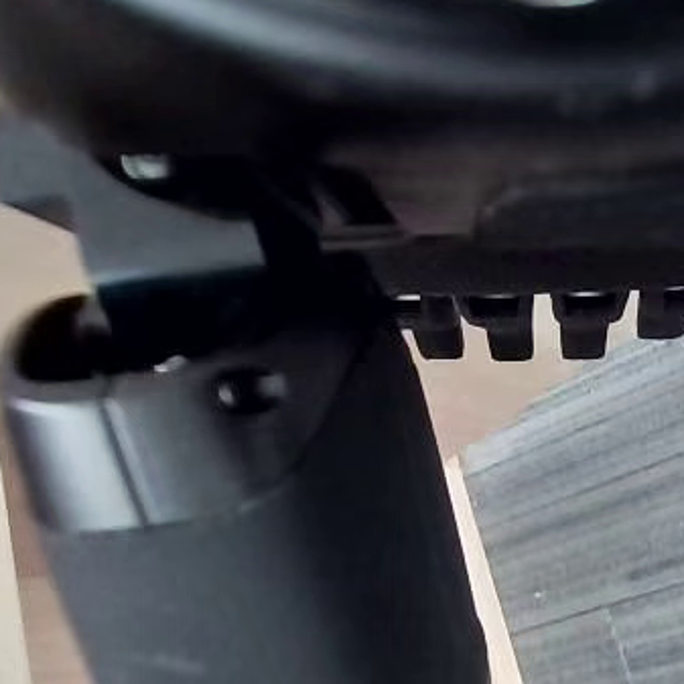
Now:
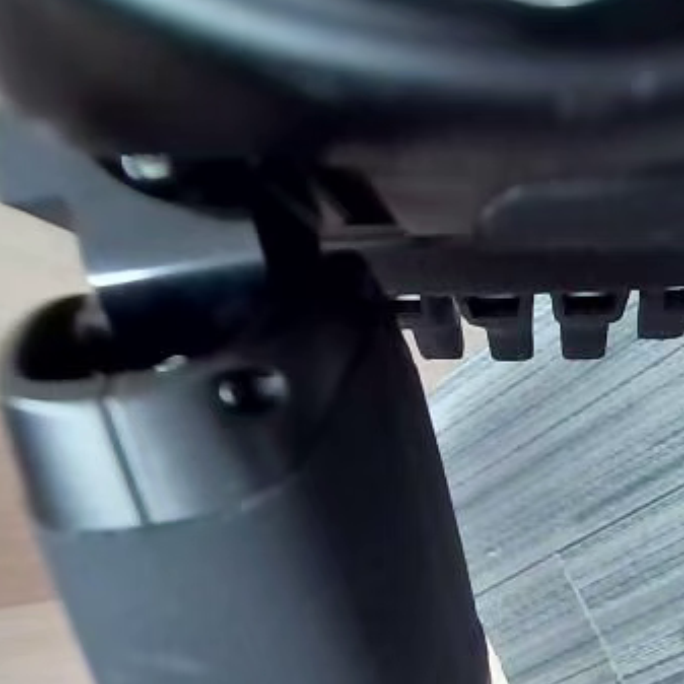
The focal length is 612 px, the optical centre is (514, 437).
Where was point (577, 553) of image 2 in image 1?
[626, 611]
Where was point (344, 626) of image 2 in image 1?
on the gripper
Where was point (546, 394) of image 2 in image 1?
[617, 443]
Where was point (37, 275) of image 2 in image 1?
hidden
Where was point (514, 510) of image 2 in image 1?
[567, 554]
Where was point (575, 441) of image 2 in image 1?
[641, 496]
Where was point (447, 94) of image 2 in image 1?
on the gripper
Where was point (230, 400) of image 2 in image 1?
on the gripper
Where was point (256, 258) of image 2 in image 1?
on the gripper
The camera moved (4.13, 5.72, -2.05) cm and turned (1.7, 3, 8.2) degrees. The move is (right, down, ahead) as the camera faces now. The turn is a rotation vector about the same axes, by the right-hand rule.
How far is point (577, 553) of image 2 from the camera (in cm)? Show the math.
In image 1: (626, 611)
Lens distortion: small
With the camera's turn undone = (626, 611) rotated by (-1.7, -3, -8.2) degrees = (619, 614)
Parallax in y = 614 - 553 = 61 px
Pixels from centre = 614 - 437 = 177 px
Depth = (focal length * move down - pixels from centre * move ahead) / parallax = (612 * 5.72 - 177 * (-2.05)) / 61 = (3500.64 - (-362.85)) / 61 = 3863.49 / 61 = 63.3 cm
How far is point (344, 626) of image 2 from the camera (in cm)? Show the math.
In image 1: it moves with the camera, so can't triangulate
Depth by eye ~ 5.9 cm
